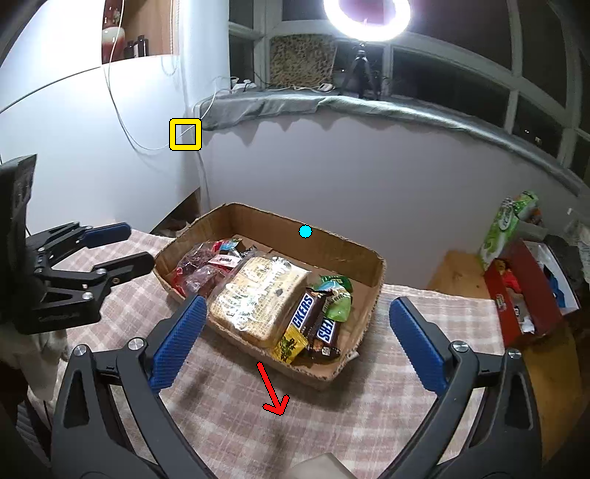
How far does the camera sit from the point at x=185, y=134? Approximately 0.667m
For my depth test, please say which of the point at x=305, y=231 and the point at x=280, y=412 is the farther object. The point at x=305, y=231
